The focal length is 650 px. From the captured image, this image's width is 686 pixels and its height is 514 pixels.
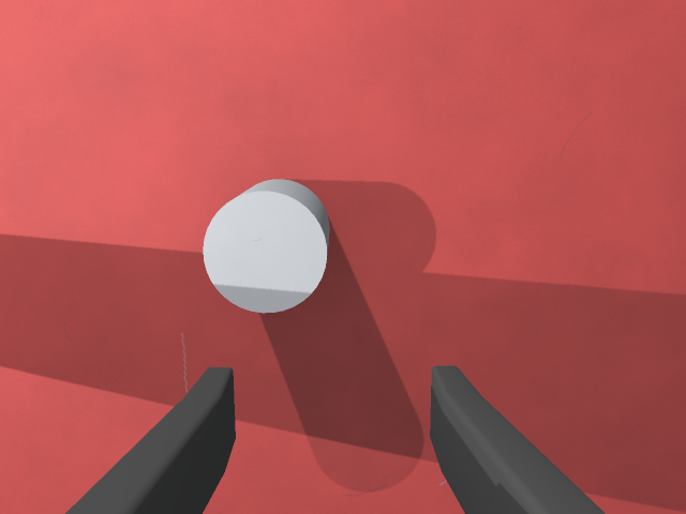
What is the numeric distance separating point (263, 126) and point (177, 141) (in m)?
0.039

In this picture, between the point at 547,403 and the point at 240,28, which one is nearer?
the point at 240,28

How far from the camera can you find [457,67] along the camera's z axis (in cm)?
28.4

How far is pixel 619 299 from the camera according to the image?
0.305m

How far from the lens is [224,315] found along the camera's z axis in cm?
30.5

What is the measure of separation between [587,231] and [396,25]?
12.7 cm

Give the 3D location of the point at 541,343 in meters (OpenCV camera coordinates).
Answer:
(0.094, 0.041, 0.309)

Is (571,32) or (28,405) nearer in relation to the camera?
(571,32)

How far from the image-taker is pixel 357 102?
0.287 metres

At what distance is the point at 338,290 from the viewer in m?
0.303

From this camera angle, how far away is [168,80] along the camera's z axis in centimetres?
28.5

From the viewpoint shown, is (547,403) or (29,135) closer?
(29,135)

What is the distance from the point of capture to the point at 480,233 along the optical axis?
0.979 feet

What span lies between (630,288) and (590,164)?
62mm

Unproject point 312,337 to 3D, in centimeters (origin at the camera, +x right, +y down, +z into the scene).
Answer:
(-1.5, 3.8, 30.8)

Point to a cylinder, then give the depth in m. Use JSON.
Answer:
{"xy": [268, 246], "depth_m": 0.239}

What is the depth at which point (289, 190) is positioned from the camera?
0.255 m

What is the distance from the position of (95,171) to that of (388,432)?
18.5 cm
